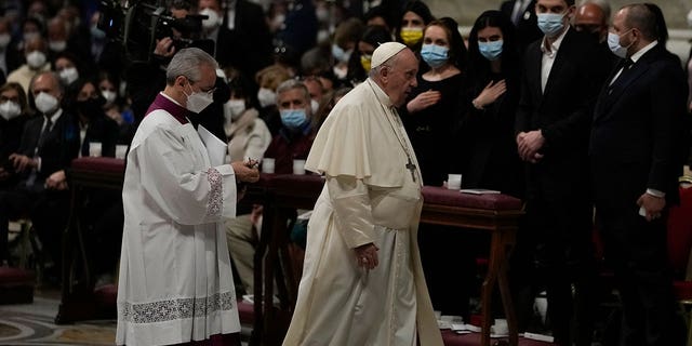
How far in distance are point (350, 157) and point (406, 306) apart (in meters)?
0.98

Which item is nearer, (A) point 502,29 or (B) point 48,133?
(A) point 502,29

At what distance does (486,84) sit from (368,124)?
3.90 metres

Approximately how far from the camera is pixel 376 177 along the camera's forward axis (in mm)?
14789

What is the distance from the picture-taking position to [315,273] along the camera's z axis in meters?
15.0

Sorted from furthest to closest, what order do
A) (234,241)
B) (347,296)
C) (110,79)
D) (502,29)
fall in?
(110,79) > (234,241) > (502,29) > (347,296)

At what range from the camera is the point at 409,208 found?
49.4 ft

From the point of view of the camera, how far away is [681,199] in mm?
18141

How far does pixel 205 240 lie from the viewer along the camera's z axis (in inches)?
602

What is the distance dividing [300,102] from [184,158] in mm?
6661

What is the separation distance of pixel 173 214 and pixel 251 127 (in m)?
8.95

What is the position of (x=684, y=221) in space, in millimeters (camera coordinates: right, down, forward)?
(2167, 308, 18062)

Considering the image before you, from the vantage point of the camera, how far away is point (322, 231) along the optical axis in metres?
15.0

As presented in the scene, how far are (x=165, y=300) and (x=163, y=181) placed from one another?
2.24ft

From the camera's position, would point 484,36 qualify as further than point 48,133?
No

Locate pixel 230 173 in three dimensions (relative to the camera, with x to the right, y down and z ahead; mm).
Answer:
(-620, 3, 15211)

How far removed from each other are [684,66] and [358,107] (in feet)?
23.6

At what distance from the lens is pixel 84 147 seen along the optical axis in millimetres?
24469

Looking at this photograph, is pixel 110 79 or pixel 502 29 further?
pixel 110 79

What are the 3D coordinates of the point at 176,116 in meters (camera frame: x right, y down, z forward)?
(-0.90, -0.30, 15.10)

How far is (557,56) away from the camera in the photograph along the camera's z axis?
17.8 meters

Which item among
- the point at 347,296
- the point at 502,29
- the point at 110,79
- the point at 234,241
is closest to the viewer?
the point at 347,296

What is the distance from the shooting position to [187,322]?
595 inches
